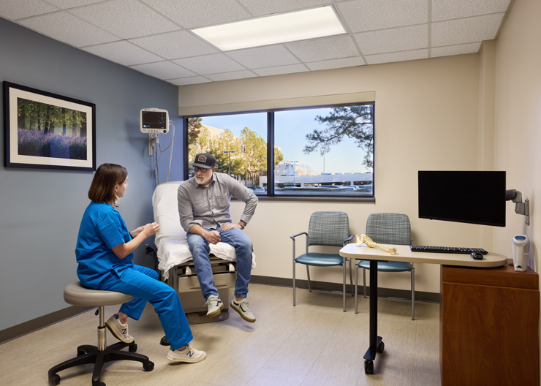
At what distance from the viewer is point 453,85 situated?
143 inches

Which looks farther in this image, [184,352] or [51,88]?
[51,88]

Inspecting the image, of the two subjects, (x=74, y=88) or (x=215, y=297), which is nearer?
(x=215, y=297)

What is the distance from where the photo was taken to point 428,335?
2938 millimetres

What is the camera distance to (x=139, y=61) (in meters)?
3.79

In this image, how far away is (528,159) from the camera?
2225 mm

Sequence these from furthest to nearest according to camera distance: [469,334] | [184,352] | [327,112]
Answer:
[327,112], [184,352], [469,334]

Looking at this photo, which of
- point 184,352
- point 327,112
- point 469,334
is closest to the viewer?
point 469,334

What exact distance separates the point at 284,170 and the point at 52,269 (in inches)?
103

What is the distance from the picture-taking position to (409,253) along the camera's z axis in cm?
235

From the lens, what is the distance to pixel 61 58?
129 inches

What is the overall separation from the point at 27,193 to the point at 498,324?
344 cm

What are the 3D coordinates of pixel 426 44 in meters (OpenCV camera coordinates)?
(1.40, -1.33, 3.30)

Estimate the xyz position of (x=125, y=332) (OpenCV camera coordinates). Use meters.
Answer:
(-1.02, 0.98, 2.60)

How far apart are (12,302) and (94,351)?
3.36 feet

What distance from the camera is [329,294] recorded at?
402 cm

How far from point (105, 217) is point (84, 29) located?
1732 millimetres

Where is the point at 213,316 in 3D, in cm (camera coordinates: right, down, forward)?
(-43, 92, 275)

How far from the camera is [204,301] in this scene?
3.33 m

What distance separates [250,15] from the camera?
9.14ft

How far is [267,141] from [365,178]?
1280mm

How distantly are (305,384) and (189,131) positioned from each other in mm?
3625

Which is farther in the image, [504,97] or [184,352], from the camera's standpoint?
[504,97]
